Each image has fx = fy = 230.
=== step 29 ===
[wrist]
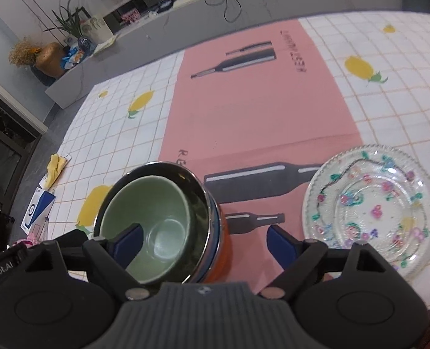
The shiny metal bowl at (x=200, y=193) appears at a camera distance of 178 millimeters.
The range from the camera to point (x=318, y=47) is 346 millimeters.
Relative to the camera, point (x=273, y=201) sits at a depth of 249 millimeters.
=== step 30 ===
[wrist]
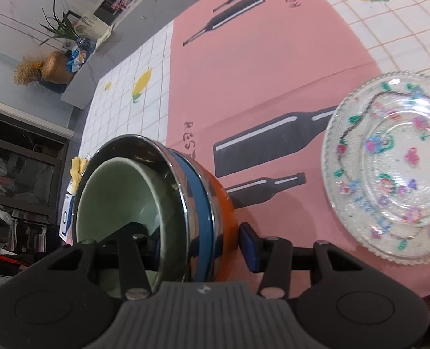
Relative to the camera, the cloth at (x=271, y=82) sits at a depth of 242 millimeters.
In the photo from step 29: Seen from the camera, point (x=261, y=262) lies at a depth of 220 millimeters.
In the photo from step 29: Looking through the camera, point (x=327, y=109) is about 278 millimeters away.
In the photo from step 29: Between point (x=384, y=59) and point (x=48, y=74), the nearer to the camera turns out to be point (x=384, y=59).
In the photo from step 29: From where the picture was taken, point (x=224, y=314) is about 48 millimeters away.
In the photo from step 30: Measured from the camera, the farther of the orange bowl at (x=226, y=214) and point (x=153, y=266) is the orange bowl at (x=226, y=214).
